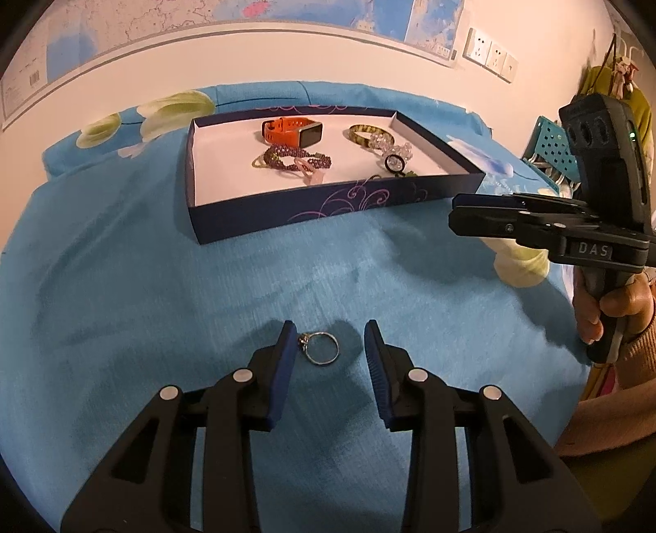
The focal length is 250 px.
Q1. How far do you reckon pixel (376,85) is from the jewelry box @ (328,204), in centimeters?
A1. 37.6 centimeters

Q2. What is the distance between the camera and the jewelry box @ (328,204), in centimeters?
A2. 17.9 centimeters

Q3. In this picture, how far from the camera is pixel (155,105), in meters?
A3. 0.249 meters

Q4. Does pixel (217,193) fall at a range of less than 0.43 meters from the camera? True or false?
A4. True

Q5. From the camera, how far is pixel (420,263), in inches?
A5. 6.9 inches

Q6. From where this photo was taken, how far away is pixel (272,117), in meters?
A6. 0.272 meters

